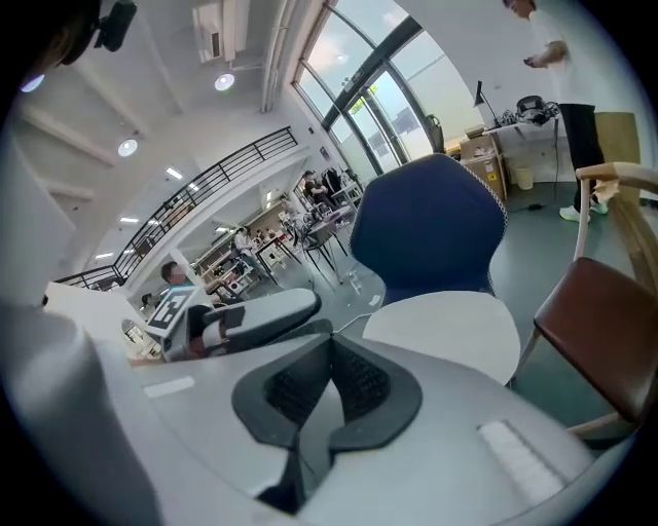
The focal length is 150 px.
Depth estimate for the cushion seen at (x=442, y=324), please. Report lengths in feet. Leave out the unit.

1.1

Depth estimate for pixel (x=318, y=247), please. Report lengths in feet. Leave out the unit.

5.6

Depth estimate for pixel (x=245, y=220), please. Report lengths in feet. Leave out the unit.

15.3

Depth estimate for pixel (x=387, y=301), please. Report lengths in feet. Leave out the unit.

1.7

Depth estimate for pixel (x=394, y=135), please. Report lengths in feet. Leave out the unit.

7.5

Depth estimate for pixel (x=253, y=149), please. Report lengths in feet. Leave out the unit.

12.3

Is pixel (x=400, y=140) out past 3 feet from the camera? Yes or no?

Yes

